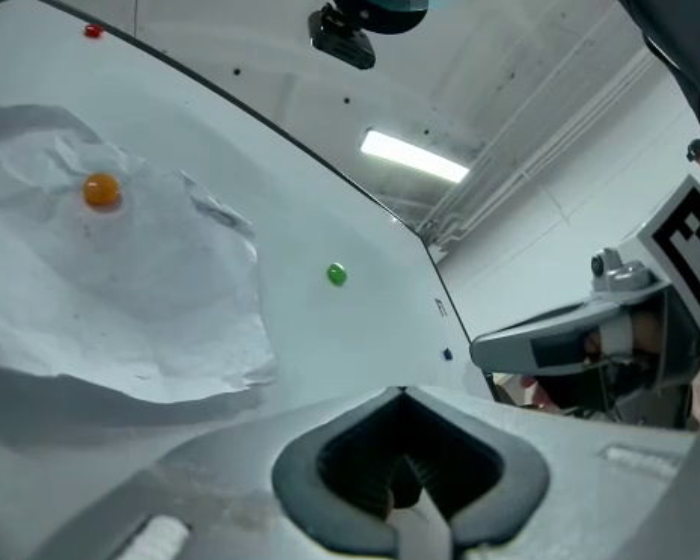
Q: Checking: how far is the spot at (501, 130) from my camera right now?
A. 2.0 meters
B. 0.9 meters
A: A. 2.0 meters
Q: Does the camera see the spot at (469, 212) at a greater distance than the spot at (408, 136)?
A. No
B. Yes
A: B. Yes
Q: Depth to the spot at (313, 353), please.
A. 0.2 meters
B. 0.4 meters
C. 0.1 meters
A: A. 0.2 meters
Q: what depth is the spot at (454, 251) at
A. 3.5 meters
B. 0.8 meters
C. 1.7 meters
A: A. 3.5 meters
